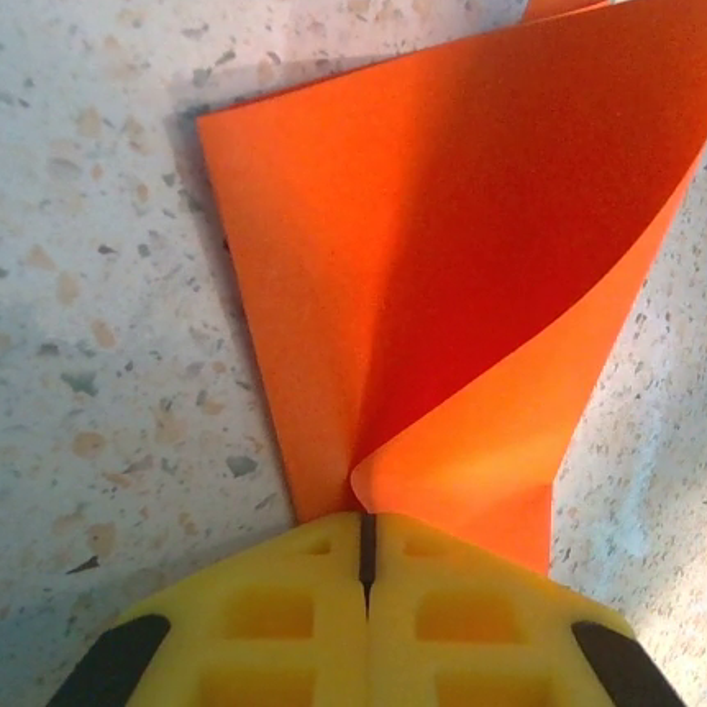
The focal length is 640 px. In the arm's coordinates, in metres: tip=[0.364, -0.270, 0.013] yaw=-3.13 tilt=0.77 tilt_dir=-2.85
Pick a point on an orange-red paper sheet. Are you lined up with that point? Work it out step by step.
Orange-red paper sheet: at (447, 214)
Going straight down, the gripper lands at: (354, 536)
Gap right in the picture ≈ 0.012 m
Gap up in the picture ≈ 0.048 m
Picture right, in the arm's axes = (cos(yaw), sin(yaw)) = (cos(-3.13), sin(-3.13)) = (-1.000, -0.012)
Picture up, in the arm's axes = (-sin(yaw), cos(yaw)) = (0.012, -1.000)
Move = gap right * picture right + gap up * picture up = 0.012 * (-1.000, -0.012) + 0.048 * (0.012, -1.000) = (-0.011, -0.048) m
Target = tip + move = (0.364, -0.270) + (-0.011, -0.048) = (0.353, -0.318) m
Length of the move = sqrt((-0.011)^2 + (-0.048)^2) = 0.049 m
Lined up (within 0.02 m)? 0.049 >= 0.02, so no
